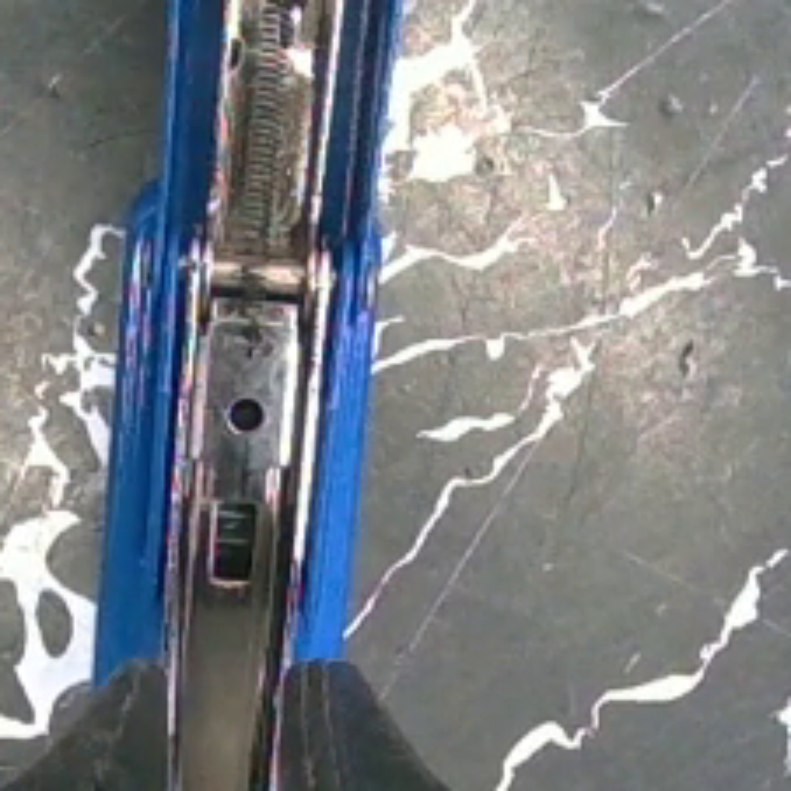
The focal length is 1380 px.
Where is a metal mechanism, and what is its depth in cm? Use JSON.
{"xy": [253, 271], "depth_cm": 14.8}
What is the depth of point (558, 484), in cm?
19.0
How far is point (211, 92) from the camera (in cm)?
14.4
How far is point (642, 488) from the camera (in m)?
0.190
